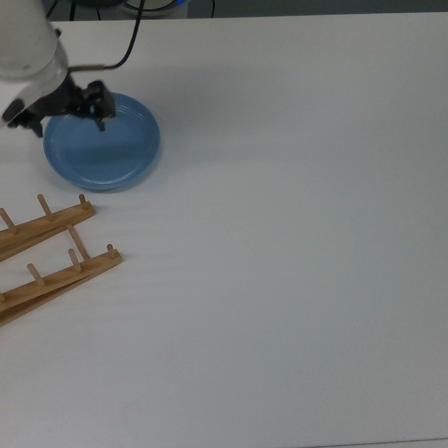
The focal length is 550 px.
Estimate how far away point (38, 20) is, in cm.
56.2
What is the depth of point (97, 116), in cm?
78.0
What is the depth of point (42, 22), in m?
0.571
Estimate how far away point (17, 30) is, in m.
0.542
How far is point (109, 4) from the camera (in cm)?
59.1
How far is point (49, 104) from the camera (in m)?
0.686
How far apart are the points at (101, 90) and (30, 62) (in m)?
0.151
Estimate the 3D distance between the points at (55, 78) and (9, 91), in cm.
5.4
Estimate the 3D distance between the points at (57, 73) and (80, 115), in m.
0.122
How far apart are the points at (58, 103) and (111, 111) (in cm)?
9.4
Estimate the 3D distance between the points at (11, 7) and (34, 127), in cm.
29.3
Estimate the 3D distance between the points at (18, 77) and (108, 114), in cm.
18.5
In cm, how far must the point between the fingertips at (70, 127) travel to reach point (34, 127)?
5.6
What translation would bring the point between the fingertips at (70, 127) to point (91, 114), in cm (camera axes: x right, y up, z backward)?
4.3, 0.8, 5.8
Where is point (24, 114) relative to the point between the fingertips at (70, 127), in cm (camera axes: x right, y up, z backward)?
-5.5, 1.1, 4.6
